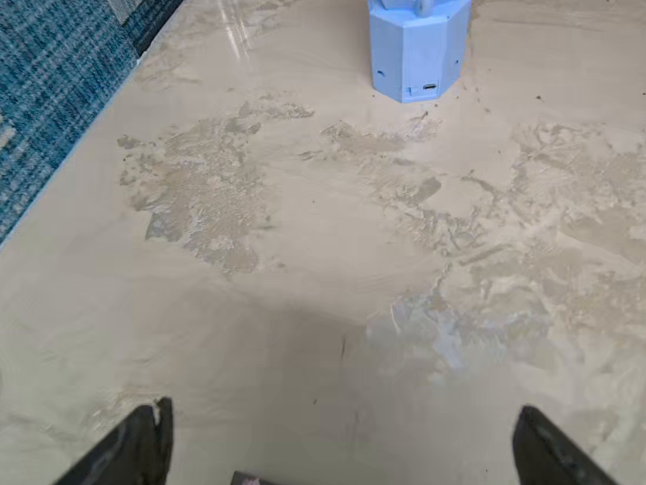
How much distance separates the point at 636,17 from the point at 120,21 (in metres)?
0.435

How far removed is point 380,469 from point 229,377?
0.074m

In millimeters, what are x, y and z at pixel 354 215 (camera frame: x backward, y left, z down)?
(-218, -17, -15)

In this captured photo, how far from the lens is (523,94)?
24.2 centimetres

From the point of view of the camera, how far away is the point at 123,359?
0.200 meters

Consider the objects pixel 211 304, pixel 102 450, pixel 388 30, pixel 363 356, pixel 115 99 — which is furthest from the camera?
pixel 115 99

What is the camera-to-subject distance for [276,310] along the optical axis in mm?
199

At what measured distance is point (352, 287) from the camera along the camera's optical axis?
19.8 cm

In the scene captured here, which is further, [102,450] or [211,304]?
[211,304]

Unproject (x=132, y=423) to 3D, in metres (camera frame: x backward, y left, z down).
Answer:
(-0.086, 0.039, 0.034)

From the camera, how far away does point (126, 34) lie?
374 mm

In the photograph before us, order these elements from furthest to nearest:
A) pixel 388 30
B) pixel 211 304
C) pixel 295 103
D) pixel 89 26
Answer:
pixel 89 26 → pixel 295 103 → pixel 388 30 → pixel 211 304

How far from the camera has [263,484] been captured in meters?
0.164

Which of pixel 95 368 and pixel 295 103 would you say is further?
pixel 295 103

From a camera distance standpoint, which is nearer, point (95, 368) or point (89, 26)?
point (95, 368)

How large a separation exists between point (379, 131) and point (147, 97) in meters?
0.182

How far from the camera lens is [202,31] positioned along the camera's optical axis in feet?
1.097

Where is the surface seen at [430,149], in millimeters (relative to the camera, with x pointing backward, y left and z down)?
(-231, -65, -53)

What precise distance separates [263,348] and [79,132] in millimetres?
283

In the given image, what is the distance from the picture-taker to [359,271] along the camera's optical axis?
0.202 m

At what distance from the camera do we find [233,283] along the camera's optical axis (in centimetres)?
21.0

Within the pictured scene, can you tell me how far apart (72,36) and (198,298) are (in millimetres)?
267

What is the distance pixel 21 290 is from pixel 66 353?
0.176 feet
